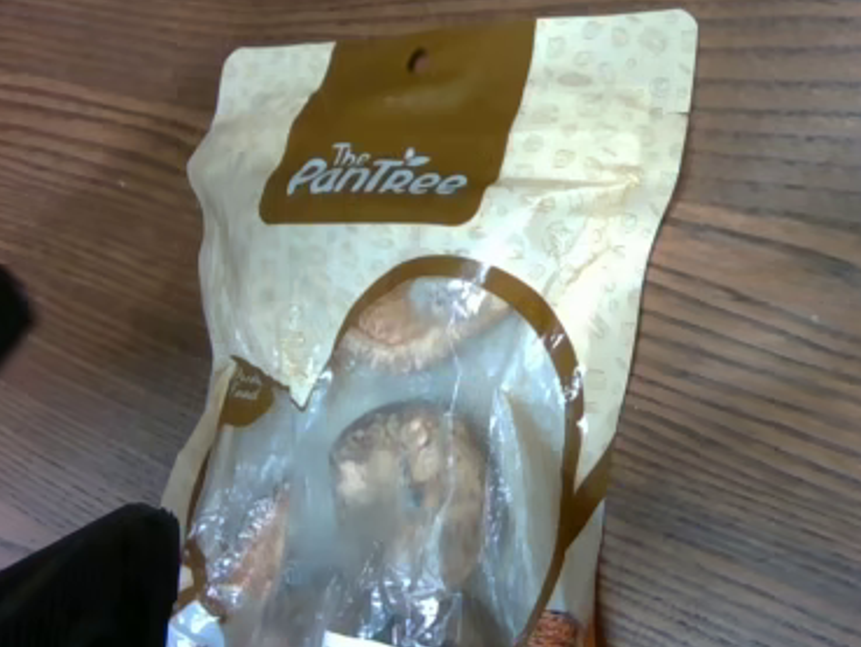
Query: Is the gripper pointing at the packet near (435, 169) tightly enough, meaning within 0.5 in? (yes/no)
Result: No.
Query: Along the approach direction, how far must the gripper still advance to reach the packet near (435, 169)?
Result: 0.117 m.
